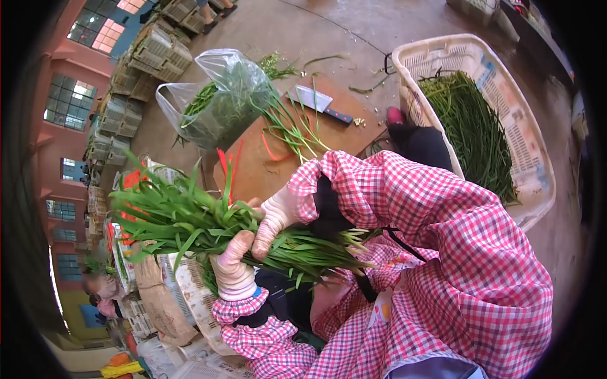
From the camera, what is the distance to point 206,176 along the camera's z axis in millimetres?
1307

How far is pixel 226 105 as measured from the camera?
2.714 feet

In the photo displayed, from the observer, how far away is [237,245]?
0.23 meters

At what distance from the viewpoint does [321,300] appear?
0.42 metres

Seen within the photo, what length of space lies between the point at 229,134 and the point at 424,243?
942 millimetres

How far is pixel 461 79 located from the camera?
502 mm

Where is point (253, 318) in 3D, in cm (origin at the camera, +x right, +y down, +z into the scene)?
(-7.2, 21.7, 25.7)

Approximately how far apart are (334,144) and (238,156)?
0.39 metres

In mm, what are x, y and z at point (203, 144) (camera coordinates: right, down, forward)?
(-524, -226, 983)

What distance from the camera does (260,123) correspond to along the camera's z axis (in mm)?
739

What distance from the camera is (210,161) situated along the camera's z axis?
1.35 metres

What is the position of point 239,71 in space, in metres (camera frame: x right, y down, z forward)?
(-0.261, -0.510, 0.743)

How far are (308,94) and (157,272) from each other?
4.210 ft

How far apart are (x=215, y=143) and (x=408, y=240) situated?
3.237 ft

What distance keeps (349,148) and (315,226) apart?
330 millimetres

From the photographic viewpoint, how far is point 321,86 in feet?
2.16

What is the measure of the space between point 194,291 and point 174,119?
946 mm

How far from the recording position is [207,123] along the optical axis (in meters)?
0.86
